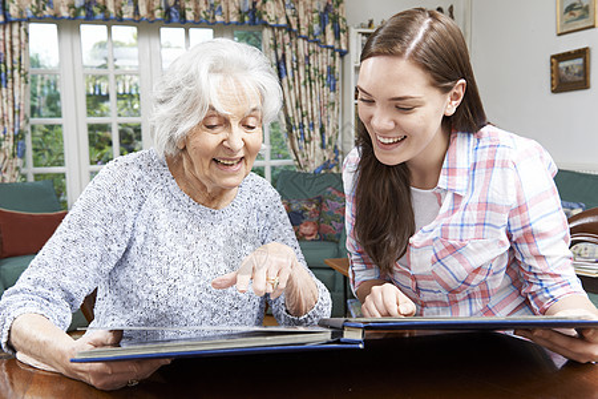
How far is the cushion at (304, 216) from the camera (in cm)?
406.2
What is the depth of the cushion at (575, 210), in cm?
301.0
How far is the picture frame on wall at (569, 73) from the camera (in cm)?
358.6
